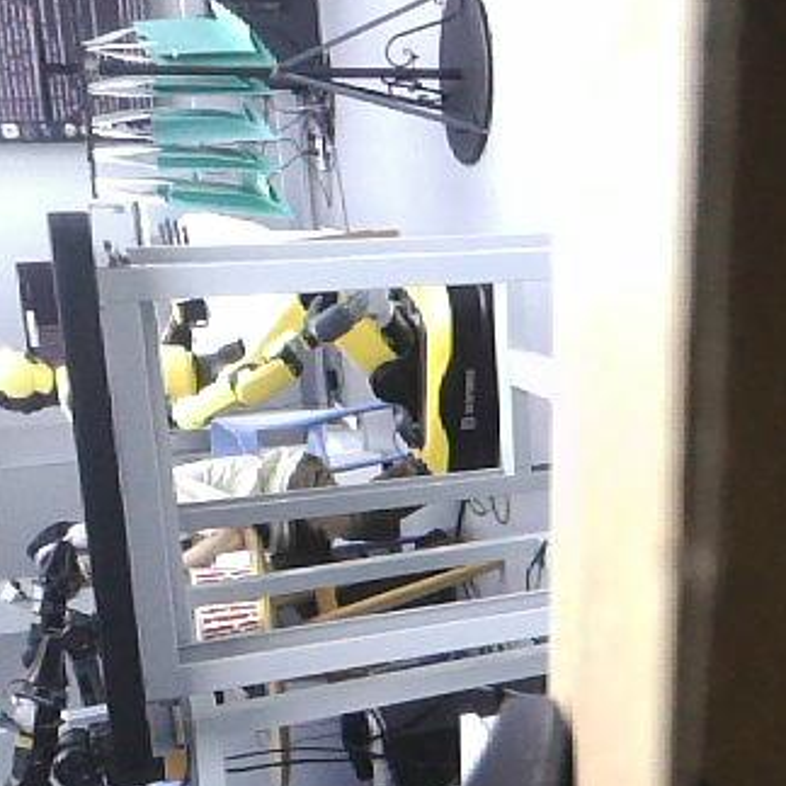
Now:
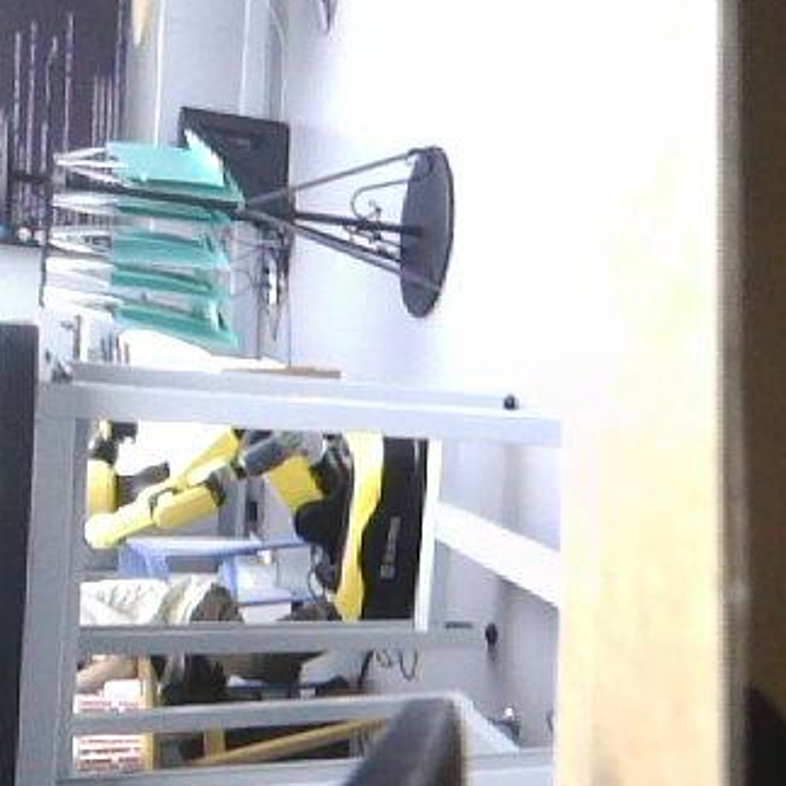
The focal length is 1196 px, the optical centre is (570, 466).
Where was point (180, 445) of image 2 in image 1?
[252, 322]
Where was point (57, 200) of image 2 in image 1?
[93, 88]
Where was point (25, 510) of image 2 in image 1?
[105, 398]
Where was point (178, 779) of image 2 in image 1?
[296, 636]
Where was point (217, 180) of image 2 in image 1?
[247, 46]
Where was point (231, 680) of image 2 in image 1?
[335, 542]
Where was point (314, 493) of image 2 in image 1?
[388, 354]
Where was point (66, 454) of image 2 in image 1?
[136, 338]
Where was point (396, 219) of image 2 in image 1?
[434, 64]
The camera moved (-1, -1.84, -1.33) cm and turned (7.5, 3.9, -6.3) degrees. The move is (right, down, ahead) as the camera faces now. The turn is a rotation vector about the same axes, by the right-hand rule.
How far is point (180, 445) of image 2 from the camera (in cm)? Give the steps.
In image 1: (252, 322)
Lens distortion: small
With the camera's turn undone = (252, 322) rotated by (-7.5, -3.9, 6.3) degrees = (176, 439)
Parallax in y = 439 − 445 = -6 px, too small to triangulate
Depth ≈ 353.0 cm
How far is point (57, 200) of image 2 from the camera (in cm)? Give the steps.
In image 1: (93, 88)
Lens distortion: small
With the camera's turn undone = (93, 88) rotated by (-7.5, -3.9, 6.3) degrees = (51, 192)
Parallax in y = 192 − 200 = -8 px, too small to triangulate
Depth ≈ 339.9 cm
